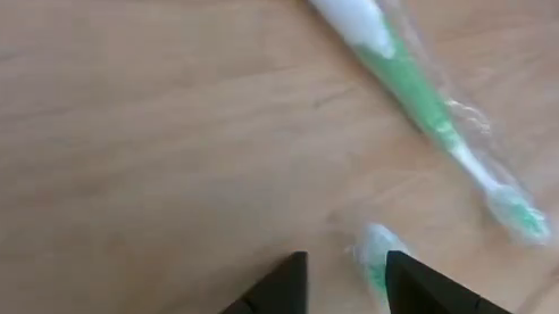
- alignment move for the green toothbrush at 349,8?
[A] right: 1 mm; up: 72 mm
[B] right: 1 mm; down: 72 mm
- A
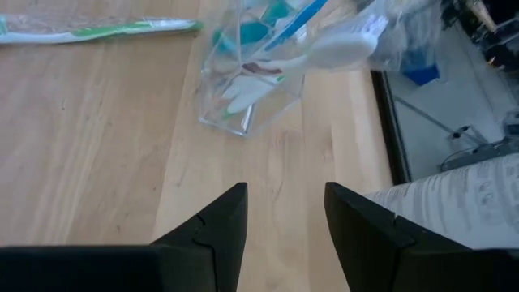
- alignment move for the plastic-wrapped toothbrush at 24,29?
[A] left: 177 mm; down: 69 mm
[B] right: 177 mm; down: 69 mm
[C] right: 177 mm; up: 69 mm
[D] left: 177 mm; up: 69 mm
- D
